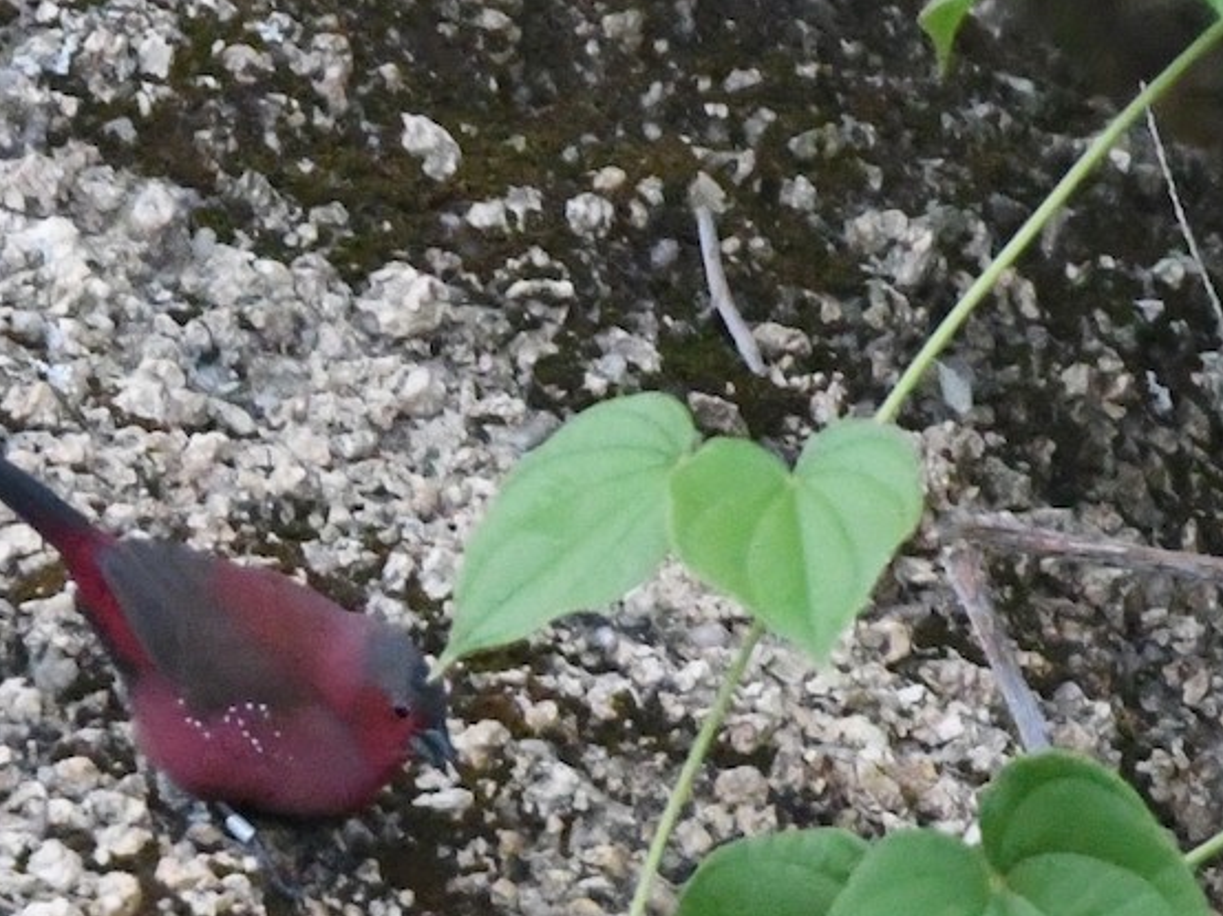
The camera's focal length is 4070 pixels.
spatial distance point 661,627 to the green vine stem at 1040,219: 25 cm.
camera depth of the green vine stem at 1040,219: 73 cm.
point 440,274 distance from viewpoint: 100 cm.
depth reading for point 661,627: 96 cm.
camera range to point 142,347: 98 cm.
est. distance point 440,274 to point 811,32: 14 cm.
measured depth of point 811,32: 107 cm.
